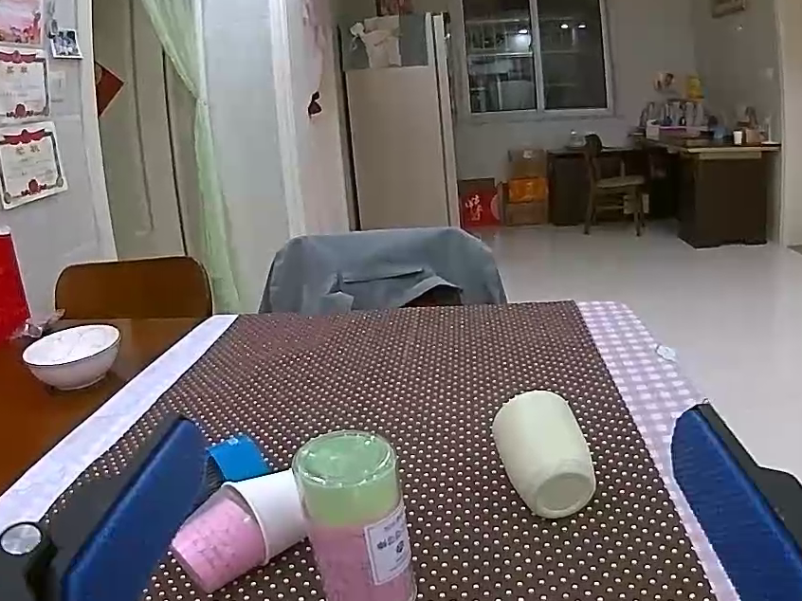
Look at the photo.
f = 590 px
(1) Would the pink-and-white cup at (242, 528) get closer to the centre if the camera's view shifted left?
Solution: Yes
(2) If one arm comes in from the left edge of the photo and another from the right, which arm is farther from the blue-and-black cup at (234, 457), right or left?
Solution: Right
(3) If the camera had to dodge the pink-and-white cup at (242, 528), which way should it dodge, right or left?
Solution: Right
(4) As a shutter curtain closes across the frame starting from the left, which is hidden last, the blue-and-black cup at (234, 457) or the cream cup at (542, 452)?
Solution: The cream cup
